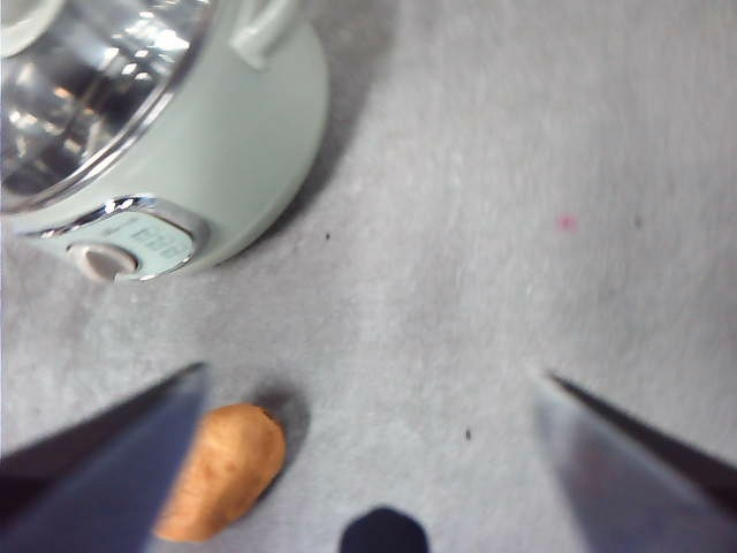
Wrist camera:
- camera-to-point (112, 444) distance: 3 inches.
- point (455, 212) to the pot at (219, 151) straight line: 6 inches.
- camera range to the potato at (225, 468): 12 inches.
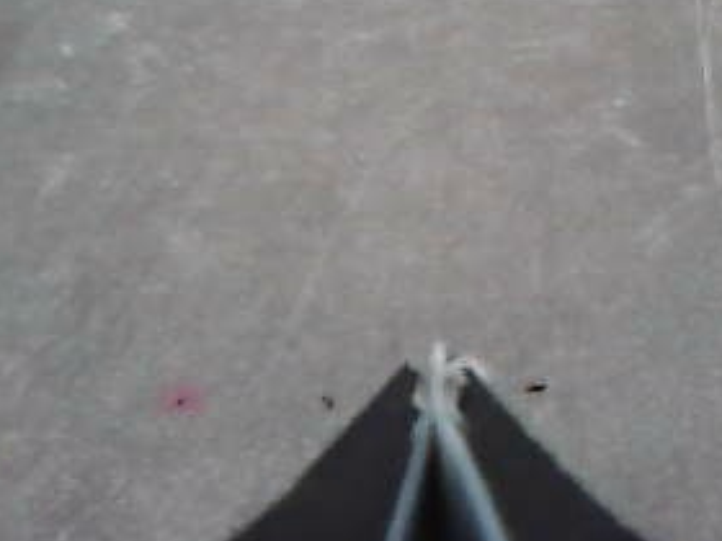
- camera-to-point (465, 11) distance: 18 inches.
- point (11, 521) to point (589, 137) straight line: 8 inches.
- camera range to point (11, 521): 11 inches.
